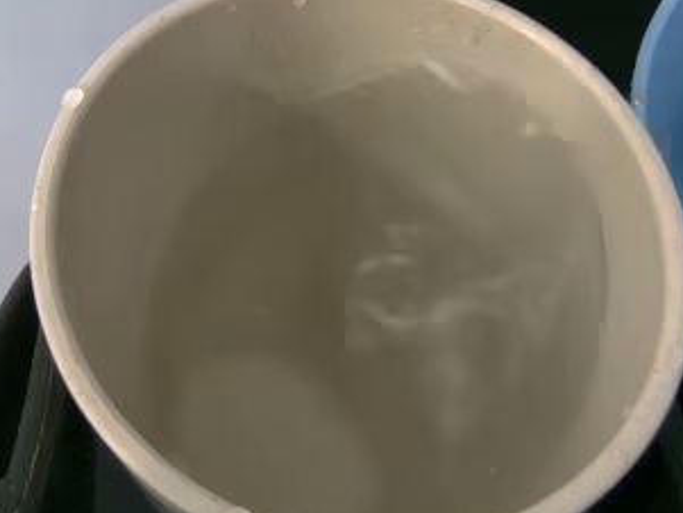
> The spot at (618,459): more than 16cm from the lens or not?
no
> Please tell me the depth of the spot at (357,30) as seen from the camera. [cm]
about 10.4cm
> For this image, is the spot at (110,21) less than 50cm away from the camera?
yes
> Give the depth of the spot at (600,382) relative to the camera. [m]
about 0.093m
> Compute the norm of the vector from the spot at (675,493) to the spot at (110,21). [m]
about 0.231m
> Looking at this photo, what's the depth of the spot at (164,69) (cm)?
about 9.5cm
